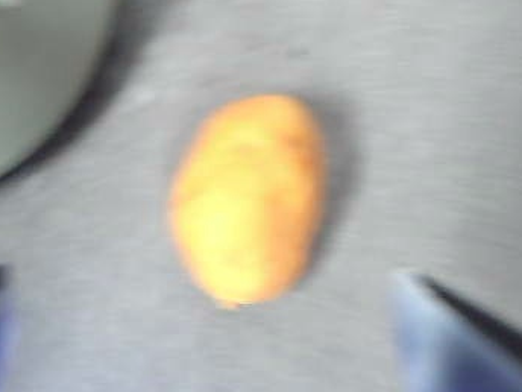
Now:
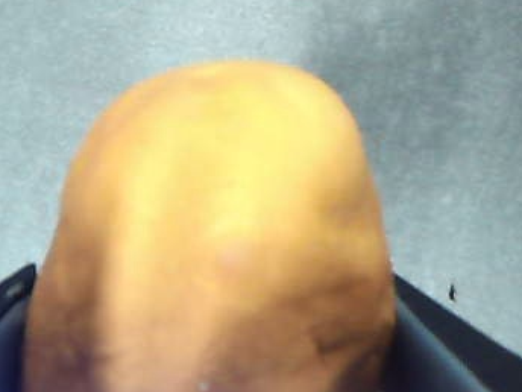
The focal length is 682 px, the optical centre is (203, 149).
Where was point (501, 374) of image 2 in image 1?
on the gripper
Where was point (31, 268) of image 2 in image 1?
on the gripper
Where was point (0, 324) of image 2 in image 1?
on the gripper
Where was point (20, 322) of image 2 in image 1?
on the gripper
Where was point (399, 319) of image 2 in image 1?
on the gripper
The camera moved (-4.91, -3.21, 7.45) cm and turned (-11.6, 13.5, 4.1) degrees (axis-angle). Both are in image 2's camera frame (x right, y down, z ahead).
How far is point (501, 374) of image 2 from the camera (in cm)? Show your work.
In image 1: it moves with the camera, so can't triangulate
Depth ≈ 9.0 cm
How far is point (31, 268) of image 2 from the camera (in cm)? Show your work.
In image 1: it moves with the camera, so can't triangulate
Depth ≈ 12.6 cm
